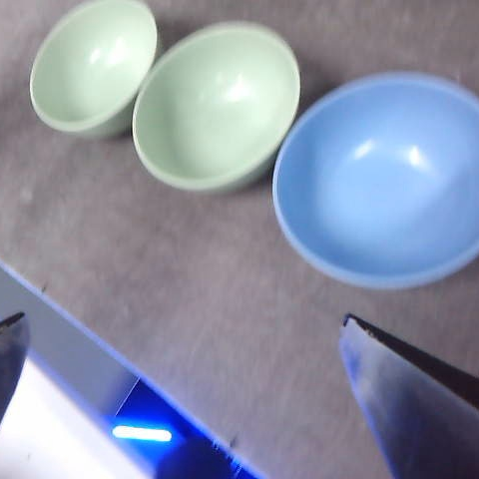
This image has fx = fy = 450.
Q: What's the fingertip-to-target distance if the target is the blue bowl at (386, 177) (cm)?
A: Right now, the blue bowl at (386, 177) is 25.5 cm from the gripper tips.
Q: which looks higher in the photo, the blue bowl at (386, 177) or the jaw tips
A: The blue bowl at (386, 177) is higher in the photo.
